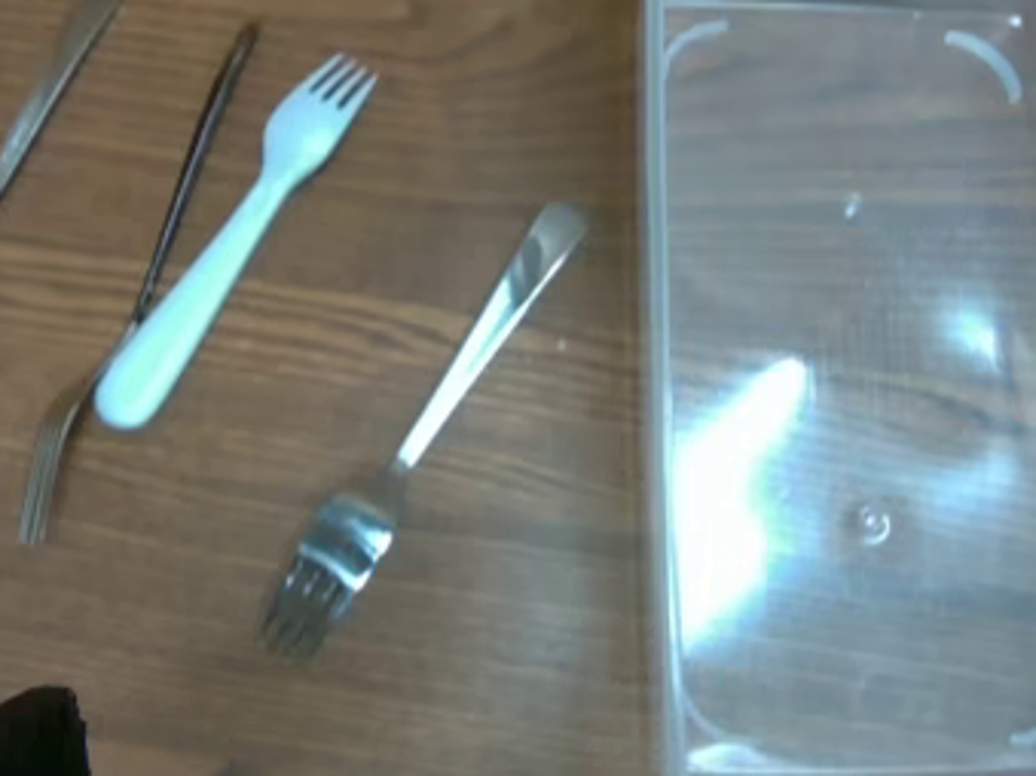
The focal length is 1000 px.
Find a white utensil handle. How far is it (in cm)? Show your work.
Position in the image: (154, 355)
Edges: (110, 426), (266, 177)
Size in the image = sqrt((266 - 110)**2 + (426 - 177)**2) = 294 px
Physical size ~ 10.3 cm
Depth = focal length * physical size / size in the image = 1000 * 10.3 / 294 = 35.0 cm
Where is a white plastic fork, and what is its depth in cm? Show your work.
Position in the image: (316, 111)
Edges: (109, 422), (350, 61)
Size in the image = sqrt((350 - 109)**2 + (422 - 61)**2) = 434 px
Physical size ~ 15.8 cm
Depth = focal length * physical size / size in the image = 1000 * 15.8 / 434 = 36.4 cm
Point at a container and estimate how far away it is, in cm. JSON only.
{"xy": [994, 472], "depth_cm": 36.2}
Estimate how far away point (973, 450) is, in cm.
36.3
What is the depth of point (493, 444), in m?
0.348
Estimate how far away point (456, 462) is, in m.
0.346
